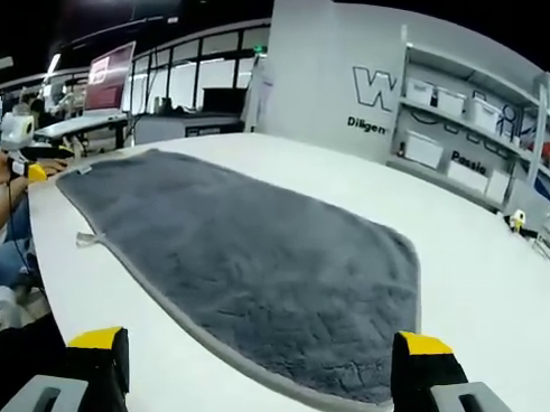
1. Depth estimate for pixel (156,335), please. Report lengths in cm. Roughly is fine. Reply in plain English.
The distance from the camera to pixel (156,335) is 15 cm.
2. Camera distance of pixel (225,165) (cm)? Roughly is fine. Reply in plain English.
The camera is separated from pixel (225,165) by 60 cm.
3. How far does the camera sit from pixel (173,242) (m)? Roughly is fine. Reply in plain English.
The distance between the lens and pixel (173,242) is 0.25 m.
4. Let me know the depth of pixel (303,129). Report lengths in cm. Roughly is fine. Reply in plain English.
Pixel (303,129) has a depth from the camera of 283 cm.
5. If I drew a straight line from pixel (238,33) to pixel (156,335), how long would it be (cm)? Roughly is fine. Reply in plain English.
The direct distance between pixel (238,33) and pixel (156,335) works out to 456 cm.
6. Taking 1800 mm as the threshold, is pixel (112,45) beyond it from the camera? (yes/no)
yes
